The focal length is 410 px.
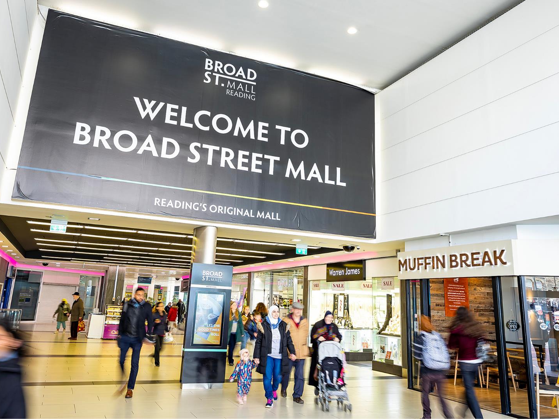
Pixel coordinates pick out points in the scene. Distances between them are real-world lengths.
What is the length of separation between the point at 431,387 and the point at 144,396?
4314mm

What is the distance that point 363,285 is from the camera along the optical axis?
41.1 feet

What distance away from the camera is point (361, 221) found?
935 cm

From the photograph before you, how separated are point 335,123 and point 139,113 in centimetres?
440

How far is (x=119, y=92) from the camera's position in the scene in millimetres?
7677

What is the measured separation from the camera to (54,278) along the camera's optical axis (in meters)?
27.2

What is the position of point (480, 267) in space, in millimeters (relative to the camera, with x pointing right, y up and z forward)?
(3649, -1059, 7484)

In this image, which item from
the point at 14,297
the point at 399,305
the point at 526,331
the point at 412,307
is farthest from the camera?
the point at 14,297

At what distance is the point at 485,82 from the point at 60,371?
32.5 feet

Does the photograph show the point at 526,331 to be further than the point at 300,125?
No

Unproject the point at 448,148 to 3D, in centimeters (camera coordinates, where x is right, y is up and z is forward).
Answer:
(336, 121, 817)

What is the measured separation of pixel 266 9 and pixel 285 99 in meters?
1.91

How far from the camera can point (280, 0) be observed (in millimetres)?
7798

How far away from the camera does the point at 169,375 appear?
850cm

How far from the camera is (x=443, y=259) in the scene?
8.24 meters

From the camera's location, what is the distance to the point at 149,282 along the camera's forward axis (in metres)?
30.9

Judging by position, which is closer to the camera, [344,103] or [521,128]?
[521,128]

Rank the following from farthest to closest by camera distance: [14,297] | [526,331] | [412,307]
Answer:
[14,297]
[412,307]
[526,331]

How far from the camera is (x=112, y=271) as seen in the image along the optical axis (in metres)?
23.6

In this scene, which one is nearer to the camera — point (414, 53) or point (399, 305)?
point (414, 53)

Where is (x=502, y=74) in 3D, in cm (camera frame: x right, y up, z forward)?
(399, 242, 739)

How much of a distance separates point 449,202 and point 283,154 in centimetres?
347

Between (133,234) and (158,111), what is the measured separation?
5.45 meters
